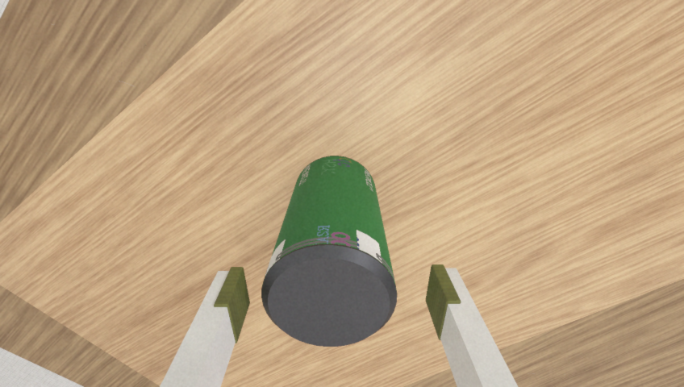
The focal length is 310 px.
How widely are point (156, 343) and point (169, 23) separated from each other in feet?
1.078

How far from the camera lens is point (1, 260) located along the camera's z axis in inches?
11.42

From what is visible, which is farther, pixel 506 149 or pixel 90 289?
pixel 90 289

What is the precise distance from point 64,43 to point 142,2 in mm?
64

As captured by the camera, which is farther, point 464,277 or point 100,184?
point 464,277

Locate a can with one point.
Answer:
(331, 258)

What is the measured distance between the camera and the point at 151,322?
1.072 feet

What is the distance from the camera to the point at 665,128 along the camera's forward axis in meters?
0.228

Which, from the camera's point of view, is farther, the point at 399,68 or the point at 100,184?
the point at 100,184

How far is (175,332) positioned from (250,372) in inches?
3.97

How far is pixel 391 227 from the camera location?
0.270 metres

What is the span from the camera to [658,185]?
24.9 centimetres

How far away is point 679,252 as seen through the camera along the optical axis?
0.918ft

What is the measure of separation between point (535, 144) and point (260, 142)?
21.2cm

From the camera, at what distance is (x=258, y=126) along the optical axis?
9.05 inches

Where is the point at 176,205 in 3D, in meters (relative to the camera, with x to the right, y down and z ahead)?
(-0.142, 0.010, 0.261)

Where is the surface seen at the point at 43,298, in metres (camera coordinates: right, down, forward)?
(-0.305, 0.108, 0.312)

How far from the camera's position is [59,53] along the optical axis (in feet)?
0.682
